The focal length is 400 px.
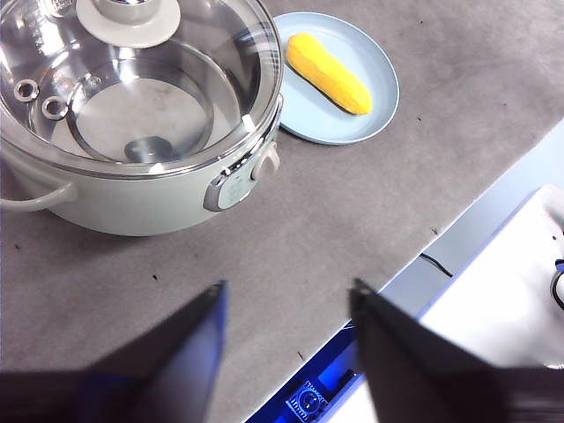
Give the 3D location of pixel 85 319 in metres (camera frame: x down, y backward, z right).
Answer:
(0.095, -0.357, -0.180)

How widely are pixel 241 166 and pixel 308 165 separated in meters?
0.160

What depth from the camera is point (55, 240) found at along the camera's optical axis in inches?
14.86

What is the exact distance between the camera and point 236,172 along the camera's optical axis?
0.326 metres

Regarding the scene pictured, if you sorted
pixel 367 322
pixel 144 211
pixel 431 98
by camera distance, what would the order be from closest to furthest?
pixel 367 322
pixel 144 211
pixel 431 98

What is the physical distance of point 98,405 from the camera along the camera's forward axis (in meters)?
0.059

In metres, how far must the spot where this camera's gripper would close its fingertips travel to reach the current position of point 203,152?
0.187

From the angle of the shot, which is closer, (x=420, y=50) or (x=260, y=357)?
(x=260, y=357)

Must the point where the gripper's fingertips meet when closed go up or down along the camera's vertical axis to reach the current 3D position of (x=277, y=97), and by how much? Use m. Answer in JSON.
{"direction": "up", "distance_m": 0.123}

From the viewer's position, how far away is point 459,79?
58.1 centimetres

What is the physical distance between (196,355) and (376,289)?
0.350 metres

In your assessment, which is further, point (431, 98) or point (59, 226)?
point (431, 98)

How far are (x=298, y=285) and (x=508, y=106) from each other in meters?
0.419

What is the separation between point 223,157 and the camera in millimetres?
303

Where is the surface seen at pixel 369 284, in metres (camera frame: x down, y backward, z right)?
(0.077, -0.429, 0.087)

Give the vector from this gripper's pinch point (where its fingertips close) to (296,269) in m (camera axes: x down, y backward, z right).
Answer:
(0.033, -0.285, 0.008)

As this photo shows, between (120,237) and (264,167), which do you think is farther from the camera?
(120,237)

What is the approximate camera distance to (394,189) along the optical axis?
0.484 meters

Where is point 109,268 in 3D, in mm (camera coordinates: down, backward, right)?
(53, -378, -168)

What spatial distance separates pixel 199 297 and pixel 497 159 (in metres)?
0.530

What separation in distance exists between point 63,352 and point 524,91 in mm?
676

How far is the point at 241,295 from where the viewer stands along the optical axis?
15.53 inches

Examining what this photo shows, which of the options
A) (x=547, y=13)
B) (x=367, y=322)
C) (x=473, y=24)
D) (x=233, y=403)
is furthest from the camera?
(x=547, y=13)

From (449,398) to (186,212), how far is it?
299 millimetres

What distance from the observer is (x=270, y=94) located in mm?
337

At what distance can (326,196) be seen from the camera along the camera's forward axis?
45.9 cm

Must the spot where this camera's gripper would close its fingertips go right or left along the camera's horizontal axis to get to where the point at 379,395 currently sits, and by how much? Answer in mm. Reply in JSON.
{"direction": "right", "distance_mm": 24}
